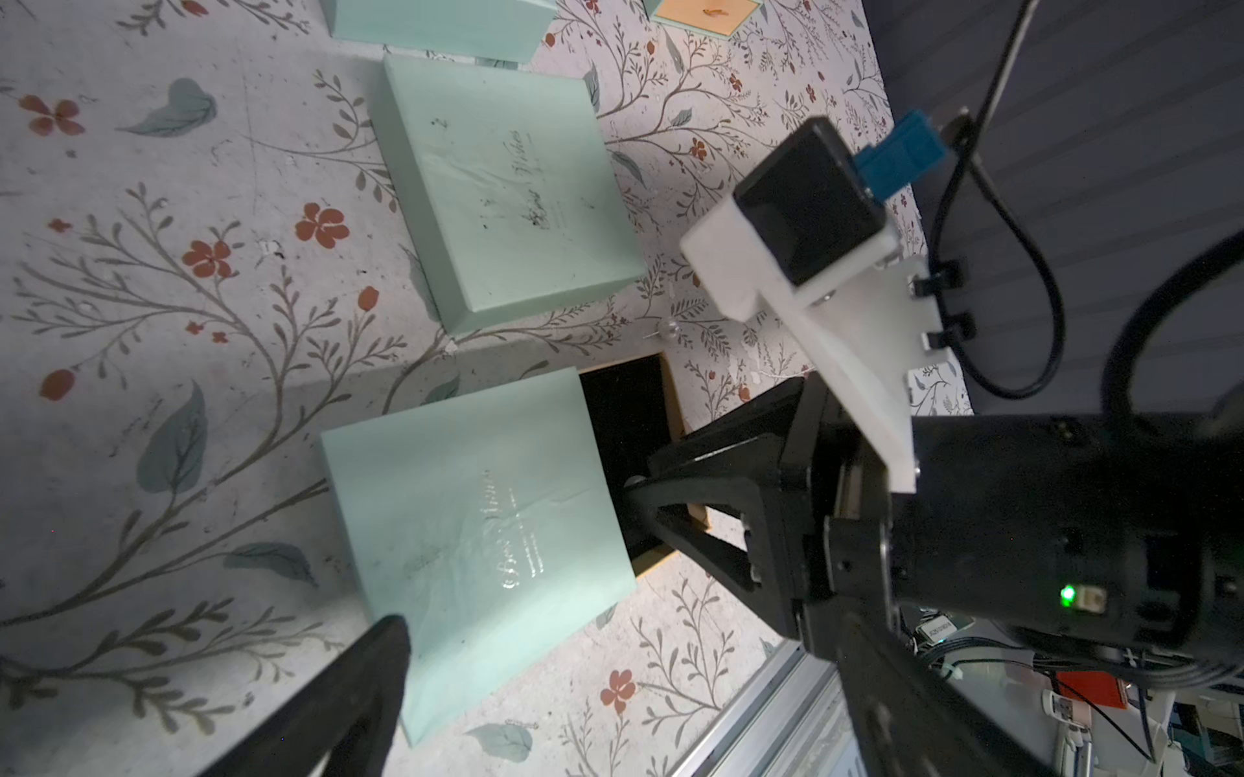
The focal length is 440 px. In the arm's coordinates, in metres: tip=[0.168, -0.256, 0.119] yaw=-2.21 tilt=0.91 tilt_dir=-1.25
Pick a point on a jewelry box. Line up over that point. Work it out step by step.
Jewelry box: at (472, 538)
Spot straight below the gripper: (506, 590)
Error right in the picture ≈ -0.013 m
Error up in the picture ≈ 0.016 m
Picture right, in the arm's axes = (cos(yaw), sin(yaw)) = (cos(-2.21), sin(-2.21)) = (-0.597, -0.803)
Picture up, in the arm's axes = (-sin(yaw), cos(yaw)) = (0.803, -0.597)
Move = error right × picture right + error up × picture up = -0.013 × (-0.597, -0.803) + 0.016 × (0.803, -0.597) = (0.021, 0.001) m
Target = tip + move = (0.168, -0.256) + (0.021, 0.001) = (0.189, -0.255) m
Length of the move = √(0.021² + 0.001²) = 0.021 m
Already lined up (within 0.02 m)? 0.021 ≥ 0.02, so no
